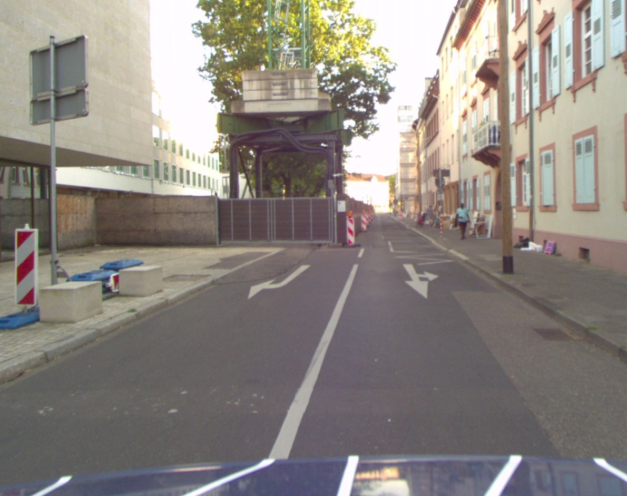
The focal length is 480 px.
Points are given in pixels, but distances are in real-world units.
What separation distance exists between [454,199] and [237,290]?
25.1m

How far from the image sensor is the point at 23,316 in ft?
22.8

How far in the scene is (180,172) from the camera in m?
56.4

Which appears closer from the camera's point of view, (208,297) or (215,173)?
(208,297)

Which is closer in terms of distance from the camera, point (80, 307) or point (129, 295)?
point (80, 307)

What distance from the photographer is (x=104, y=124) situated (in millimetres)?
13929

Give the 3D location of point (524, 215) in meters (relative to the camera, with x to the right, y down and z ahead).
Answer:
(7.48, -1.17, 16.25)

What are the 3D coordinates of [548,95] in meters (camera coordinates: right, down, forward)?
(7.26, -4.68, 13.87)

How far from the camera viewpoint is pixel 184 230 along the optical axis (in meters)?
20.2

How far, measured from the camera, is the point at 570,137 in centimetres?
1189

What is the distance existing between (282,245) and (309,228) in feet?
5.17

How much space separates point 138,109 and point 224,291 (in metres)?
8.43

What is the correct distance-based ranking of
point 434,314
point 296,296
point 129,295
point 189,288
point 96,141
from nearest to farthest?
point 434,314 < point 129,295 < point 296,296 < point 189,288 < point 96,141

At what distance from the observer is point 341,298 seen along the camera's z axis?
894cm

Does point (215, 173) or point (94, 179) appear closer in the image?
point (94, 179)

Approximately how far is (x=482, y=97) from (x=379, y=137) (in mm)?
28141

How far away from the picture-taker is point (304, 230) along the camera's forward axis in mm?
19721

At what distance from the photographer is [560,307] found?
7209 mm

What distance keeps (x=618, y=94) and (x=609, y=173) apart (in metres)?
1.68

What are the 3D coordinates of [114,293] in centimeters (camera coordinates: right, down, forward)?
(-341, 75, 876)

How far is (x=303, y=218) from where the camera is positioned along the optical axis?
1969 centimetres

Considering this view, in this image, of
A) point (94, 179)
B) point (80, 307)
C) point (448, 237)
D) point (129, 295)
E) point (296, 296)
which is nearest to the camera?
point (80, 307)

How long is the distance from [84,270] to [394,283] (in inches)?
330
